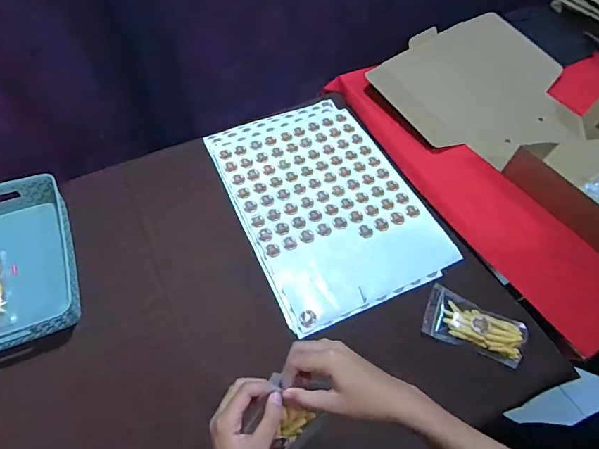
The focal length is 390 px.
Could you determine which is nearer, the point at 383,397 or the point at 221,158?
the point at 383,397

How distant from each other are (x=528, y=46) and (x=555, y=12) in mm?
277

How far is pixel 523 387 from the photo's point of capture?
694 mm

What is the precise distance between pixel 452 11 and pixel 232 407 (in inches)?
42.22

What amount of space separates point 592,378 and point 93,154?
4.233ft

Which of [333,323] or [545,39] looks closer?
[333,323]

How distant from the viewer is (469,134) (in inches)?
38.80

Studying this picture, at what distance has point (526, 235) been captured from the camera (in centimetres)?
83.6

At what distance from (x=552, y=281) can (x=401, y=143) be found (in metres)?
0.42

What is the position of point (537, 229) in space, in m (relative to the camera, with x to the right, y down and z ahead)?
(0.478, 0.009, 0.818)

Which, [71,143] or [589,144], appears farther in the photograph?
[589,144]

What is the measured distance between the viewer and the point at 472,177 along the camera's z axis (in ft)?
2.87

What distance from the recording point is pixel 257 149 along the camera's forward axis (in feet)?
3.00

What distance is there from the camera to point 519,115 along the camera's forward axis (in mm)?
977

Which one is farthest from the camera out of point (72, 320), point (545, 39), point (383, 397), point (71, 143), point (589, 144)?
point (545, 39)

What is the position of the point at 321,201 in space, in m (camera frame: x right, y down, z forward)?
(0.046, -0.050, 0.853)

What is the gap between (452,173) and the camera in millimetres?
894

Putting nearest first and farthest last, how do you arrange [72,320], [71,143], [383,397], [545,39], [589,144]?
[383,397] < [72,320] < [71,143] < [589,144] < [545,39]

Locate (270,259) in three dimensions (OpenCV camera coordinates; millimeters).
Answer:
(-58, 69, 773)

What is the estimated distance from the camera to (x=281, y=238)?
0.80 metres

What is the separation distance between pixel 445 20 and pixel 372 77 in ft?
0.90

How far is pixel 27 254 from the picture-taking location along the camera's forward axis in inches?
28.24

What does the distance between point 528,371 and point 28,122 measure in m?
1.00
